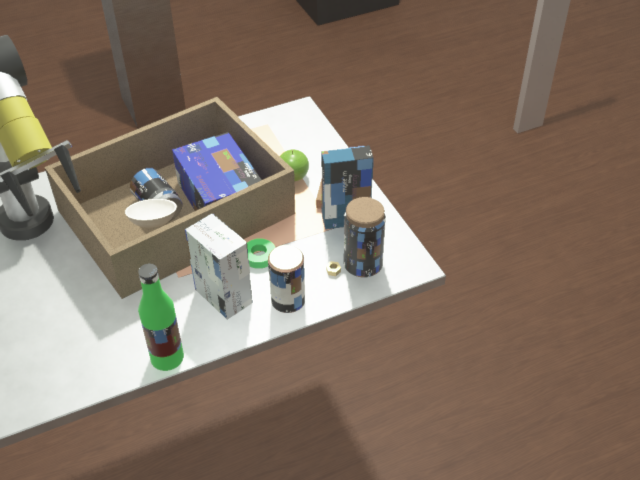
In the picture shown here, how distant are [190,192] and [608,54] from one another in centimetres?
247.7

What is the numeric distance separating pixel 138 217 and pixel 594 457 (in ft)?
4.601

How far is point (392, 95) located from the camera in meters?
3.457

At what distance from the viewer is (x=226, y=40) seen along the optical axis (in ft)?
12.278

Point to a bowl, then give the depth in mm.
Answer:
(151, 212), 1728 mm

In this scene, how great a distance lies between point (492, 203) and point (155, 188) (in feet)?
5.151

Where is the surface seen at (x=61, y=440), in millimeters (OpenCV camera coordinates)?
(-708, 549, 2370)

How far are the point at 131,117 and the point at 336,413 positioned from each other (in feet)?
5.118

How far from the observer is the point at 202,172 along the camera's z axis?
1754mm

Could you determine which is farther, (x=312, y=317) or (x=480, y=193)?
(x=480, y=193)

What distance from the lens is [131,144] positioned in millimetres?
1812

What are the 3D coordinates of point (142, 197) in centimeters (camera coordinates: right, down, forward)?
(-36.2, -8.7, 176.3)

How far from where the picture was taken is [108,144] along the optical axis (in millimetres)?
1779

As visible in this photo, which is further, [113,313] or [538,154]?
[538,154]

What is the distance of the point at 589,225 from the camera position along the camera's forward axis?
9.630ft

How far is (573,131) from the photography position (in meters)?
3.289

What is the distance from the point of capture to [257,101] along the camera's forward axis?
343.6 centimetres

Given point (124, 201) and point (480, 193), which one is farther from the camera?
point (480, 193)
